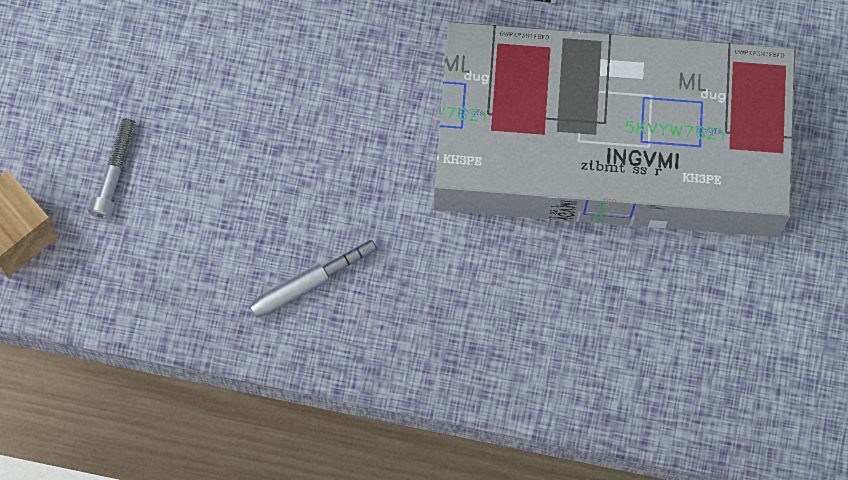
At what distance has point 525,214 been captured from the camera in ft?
3.81

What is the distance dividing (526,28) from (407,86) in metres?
0.07

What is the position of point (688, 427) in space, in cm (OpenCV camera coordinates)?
(13.3, 9.5, 113.5)

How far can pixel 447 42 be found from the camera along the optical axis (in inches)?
45.56

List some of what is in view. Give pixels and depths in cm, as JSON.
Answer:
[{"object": "bolt", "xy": [112, 171], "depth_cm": 116.2}]

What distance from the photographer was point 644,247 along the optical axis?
1.16 meters

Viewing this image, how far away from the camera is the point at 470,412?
113.6 cm

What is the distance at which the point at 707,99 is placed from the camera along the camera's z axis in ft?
3.77

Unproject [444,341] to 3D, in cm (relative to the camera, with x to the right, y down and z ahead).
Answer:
(1.0, 5.2, 114.7)

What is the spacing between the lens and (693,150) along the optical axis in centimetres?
114.1

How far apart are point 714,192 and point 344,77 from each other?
0.676 ft

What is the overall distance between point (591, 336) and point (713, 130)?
4.79 inches

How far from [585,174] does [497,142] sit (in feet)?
0.16

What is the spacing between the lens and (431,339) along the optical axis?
114.8 centimetres

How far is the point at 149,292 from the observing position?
45.41 inches
